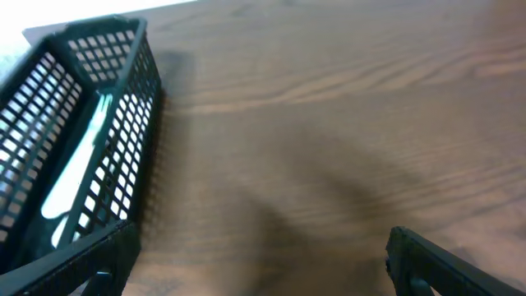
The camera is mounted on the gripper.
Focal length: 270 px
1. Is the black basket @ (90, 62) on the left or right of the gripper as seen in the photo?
left
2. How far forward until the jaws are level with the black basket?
27.8 centimeters
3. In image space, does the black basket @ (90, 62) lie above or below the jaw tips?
above
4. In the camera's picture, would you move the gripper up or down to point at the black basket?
up
